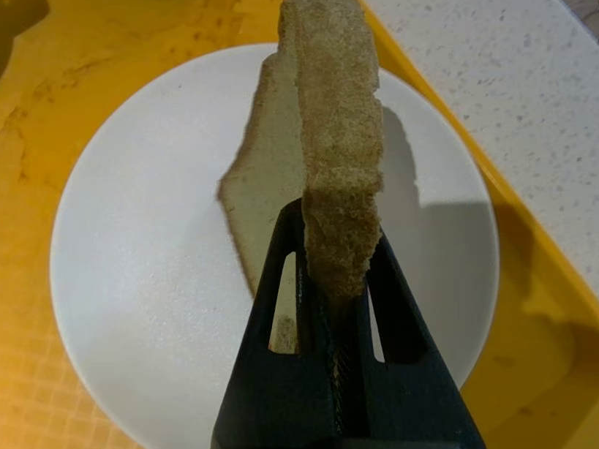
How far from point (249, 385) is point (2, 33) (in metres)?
0.26

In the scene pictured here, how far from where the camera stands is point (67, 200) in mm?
212

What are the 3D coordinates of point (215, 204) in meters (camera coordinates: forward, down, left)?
(0.218, -0.009, 0.040)

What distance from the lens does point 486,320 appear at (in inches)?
7.79

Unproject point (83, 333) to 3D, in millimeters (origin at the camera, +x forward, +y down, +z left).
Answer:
(202, 48, 95)

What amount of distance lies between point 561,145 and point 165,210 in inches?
7.56

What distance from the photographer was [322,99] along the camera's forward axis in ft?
0.25

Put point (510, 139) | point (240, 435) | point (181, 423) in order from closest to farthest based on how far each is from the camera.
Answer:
point (240, 435), point (181, 423), point (510, 139)

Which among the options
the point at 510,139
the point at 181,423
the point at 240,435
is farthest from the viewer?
the point at 510,139

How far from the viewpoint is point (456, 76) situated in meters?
0.24

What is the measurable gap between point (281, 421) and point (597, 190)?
8.56 inches

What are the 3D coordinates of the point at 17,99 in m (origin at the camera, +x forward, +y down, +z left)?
(0.242, -0.065, 0.148)

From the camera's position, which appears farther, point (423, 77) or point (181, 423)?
point (423, 77)

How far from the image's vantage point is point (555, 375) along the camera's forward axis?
21.2 centimetres

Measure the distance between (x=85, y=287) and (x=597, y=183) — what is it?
24.3cm

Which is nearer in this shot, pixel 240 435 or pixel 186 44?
pixel 240 435

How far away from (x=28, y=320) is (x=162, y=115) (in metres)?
0.12

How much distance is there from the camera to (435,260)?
20.0cm

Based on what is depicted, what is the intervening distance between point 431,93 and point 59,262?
0.19 m

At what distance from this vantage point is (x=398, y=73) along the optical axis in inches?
9.17

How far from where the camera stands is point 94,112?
241 millimetres

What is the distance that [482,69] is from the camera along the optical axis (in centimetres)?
24.3
